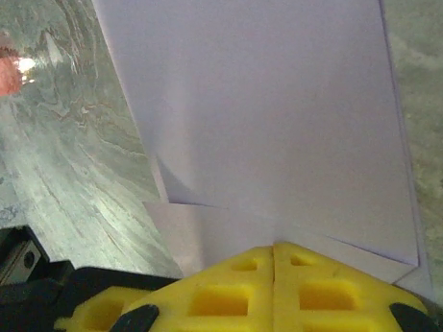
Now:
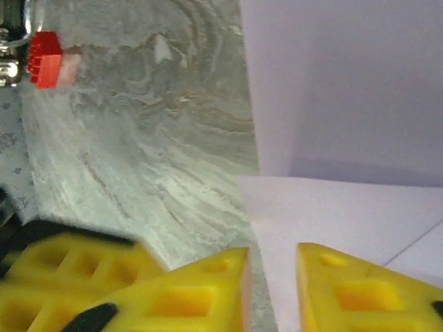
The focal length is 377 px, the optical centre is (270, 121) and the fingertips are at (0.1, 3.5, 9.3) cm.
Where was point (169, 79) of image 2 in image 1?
[68, 86]
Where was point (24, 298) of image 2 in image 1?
out of view
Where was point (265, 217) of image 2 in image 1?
[183, 255]
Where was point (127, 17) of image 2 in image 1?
[19, 13]
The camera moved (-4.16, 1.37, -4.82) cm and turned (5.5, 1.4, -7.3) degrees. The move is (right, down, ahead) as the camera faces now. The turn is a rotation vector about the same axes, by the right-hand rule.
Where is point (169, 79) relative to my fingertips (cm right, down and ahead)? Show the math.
In image 1: (68, 86)
Lens distortion: small
Corrected for the turn = (68, 86) rotated by (-5.5, -1.4, 7.3) degrees = (61, 96)
Shift in x = 61 - 169 = -108 px
Pixels from centre = 61 - 270 = -209 px
Depth = (focal length · move right - pixels from centre · move ahead) / shift = (377 · (-4.16) - (-209) · (-4.82)) / (-108) = (-1568.32 - 1007.38) / (-108) = -2575.7 / (-108) = 23.8 cm
Right of the camera = (x - centre x) · depth / focal length = (169 - 270) · 23.8 / 377 = -6.4 cm
Down from the camera = (y - centre y) · depth / focal length = (79 - 121) · 23.8 / 377 = -2.7 cm
From the fingertips = (right, down, depth) - fingertips = (-6.4, -2.7, 23.8) - (0.1, 3.5, 9.3) = (-6.5, -6.2, 14.5) cm
Is that point where the fingertips would close? no
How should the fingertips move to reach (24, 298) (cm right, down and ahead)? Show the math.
In image 1: out of view, so can't triangulate
Estimated depth ≈ 10.9 cm
Right of the camera = (x - centre x) · depth / focal length = (24 - 270) · 10.9 / 377 = -7.1 cm
Down from the camera = (y - centre y) · depth / focal length = (298 - 121) · 10.9 / 377 = 5.1 cm
From the fingertips = (right, down, depth) - fingertips = (-7.1, 5.1, 10.9) - (0.1, 3.5, 9.3) = (-7.2, 1.6, 1.6) cm
Is that point where the fingertips would close? no
